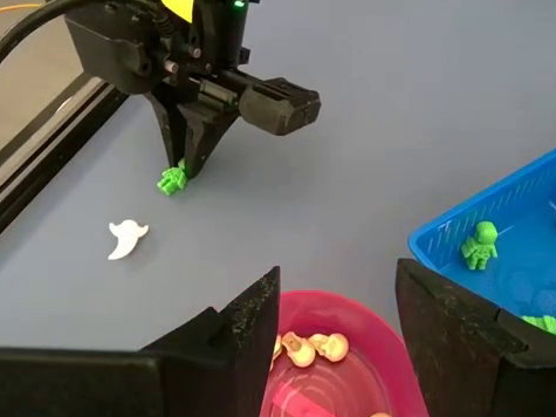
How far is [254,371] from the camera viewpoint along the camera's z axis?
0.246ft

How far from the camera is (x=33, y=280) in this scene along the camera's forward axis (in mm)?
283

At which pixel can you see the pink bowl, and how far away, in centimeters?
[324, 364], 22.5 centimeters

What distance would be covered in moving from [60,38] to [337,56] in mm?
2127

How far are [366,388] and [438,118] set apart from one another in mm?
233

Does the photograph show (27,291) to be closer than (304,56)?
Yes

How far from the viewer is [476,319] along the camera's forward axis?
0.221 ft

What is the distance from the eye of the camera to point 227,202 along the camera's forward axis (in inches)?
11.89

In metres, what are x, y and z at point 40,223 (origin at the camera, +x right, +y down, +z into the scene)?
(-0.190, 0.012, 0.310)

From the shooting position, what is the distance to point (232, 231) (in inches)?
11.31

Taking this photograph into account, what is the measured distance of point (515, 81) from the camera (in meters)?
0.342

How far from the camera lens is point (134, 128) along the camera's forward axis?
14.13 inches

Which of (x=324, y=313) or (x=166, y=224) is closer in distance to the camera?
(x=324, y=313)

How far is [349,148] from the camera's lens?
319 millimetres

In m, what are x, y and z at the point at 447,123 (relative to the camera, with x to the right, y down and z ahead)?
(0.148, -0.074, 0.323)

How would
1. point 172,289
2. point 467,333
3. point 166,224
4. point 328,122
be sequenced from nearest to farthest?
1. point 467,333
2. point 172,289
3. point 166,224
4. point 328,122

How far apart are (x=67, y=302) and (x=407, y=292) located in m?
0.258

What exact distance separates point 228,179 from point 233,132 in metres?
0.052
